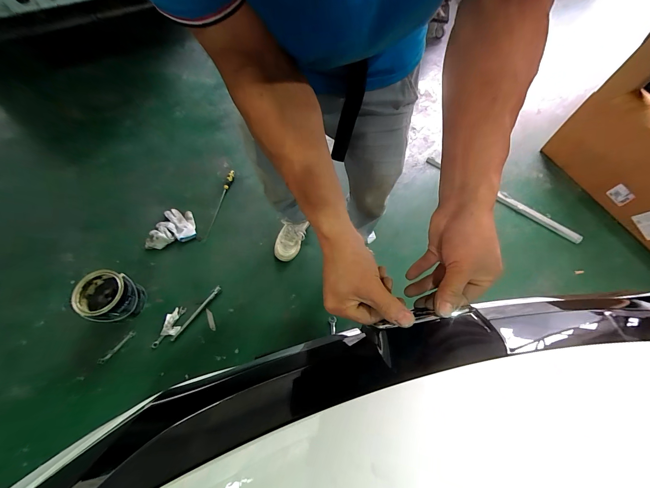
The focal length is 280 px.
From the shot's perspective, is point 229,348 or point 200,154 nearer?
point 229,348

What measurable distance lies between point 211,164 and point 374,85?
3.802 feet

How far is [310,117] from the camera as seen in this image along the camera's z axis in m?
0.330

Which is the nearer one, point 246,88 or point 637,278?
point 246,88

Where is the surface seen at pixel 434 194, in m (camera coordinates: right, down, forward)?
(0.564, -0.256, 1.451)

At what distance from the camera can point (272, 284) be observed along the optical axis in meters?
1.182

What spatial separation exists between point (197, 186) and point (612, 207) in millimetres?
1995

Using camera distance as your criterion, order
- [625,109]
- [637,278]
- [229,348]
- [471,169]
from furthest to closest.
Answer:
[625,109], [637,278], [229,348], [471,169]

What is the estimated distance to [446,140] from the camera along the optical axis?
336 mm

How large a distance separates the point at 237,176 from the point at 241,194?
0.358ft

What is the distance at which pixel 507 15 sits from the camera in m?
0.279

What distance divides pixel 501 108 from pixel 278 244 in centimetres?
98.7

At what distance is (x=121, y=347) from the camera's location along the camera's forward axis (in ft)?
3.250

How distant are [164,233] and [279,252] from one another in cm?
50.9

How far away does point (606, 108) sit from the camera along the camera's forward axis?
4.529 ft

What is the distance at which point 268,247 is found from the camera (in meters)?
1.273

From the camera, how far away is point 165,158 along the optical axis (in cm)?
136.9

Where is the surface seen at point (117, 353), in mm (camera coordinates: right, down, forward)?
(-724, 381, 978)

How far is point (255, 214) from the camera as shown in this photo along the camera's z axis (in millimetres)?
1309

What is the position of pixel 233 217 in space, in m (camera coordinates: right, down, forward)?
(-0.422, -0.122, 1.287)

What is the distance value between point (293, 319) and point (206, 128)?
1148 millimetres

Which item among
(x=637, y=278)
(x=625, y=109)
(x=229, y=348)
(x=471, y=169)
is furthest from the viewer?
(x=625, y=109)

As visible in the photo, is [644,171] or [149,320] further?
[644,171]
